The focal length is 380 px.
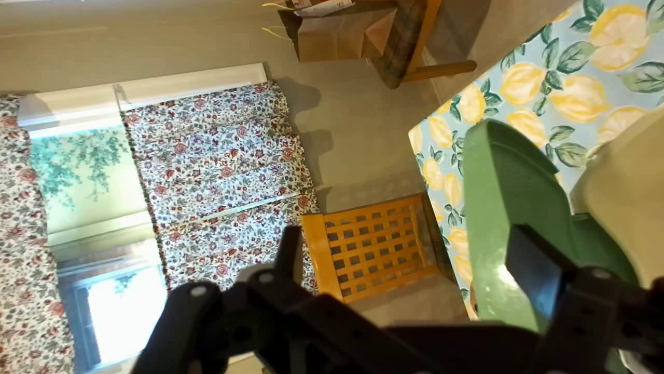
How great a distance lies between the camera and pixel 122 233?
1586 millimetres

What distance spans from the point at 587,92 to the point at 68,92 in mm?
1812

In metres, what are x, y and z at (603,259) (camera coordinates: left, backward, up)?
(-0.216, -0.306, -0.057)

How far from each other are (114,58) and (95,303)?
1.037 metres

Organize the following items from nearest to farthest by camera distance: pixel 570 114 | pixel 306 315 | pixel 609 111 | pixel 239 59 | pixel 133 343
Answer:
pixel 306 315 → pixel 609 111 → pixel 570 114 → pixel 133 343 → pixel 239 59

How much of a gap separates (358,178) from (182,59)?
3.254 feet

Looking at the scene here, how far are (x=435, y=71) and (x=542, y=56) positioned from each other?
116.6cm

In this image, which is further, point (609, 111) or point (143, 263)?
point (143, 263)

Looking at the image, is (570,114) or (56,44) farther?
(56,44)

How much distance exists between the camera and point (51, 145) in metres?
1.573

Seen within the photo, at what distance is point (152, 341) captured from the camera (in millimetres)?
89

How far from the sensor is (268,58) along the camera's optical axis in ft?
6.126

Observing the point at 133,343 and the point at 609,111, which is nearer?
the point at 609,111

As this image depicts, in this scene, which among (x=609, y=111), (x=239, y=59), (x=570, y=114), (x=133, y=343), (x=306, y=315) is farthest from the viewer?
(x=239, y=59)

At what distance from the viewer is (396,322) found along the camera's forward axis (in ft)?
5.821

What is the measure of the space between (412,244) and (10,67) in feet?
5.997

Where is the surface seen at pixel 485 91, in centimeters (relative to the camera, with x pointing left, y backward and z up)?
(-28.1, -70.9, 18.2)

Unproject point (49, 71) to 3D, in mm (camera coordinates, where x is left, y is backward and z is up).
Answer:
(1192, -1593, 494)

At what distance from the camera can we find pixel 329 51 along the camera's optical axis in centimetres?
147.7

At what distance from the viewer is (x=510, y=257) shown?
6.16 inches

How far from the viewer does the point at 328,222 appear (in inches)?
63.23

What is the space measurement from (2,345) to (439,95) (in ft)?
6.869

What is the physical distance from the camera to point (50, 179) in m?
1.547
